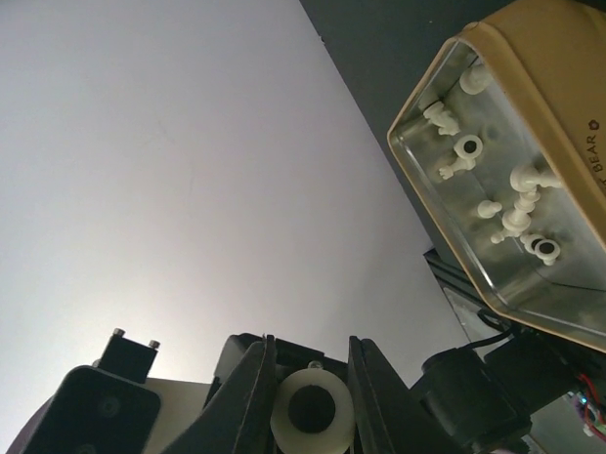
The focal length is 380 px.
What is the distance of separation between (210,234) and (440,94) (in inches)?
18.02

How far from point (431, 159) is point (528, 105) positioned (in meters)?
0.181

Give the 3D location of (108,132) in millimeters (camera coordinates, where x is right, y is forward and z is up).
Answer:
(-319, 623, 156)

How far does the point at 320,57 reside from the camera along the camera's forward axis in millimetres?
630

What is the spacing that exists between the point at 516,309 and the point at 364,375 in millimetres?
296

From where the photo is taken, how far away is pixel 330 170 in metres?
0.652

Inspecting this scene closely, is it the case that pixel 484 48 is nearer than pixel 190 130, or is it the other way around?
pixel 484 48

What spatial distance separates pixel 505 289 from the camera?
33.2 cm

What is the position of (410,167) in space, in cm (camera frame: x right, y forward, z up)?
(9.6, 34.4, 5.4)

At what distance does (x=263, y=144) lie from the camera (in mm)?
641

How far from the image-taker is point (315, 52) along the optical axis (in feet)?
2.062

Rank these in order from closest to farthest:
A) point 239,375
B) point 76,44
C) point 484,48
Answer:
1. point 239,375
2. point 484,48
3. point 76,44

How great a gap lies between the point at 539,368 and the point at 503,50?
307mm

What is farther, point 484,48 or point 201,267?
point 201,267

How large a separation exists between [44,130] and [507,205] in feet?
2.229

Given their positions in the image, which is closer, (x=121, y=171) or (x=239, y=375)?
(x=239, y=375)

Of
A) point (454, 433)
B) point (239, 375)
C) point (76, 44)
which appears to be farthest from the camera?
point (76, 44)

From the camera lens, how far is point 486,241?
0.337 meters

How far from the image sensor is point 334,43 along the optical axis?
51.3 centimetres

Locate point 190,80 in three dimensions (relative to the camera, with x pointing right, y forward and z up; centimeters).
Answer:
(-18.5, 62.3, 24.0)

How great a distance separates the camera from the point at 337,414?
7.3 cm

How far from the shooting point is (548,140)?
0.161m

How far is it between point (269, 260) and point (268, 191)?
118 millimetres
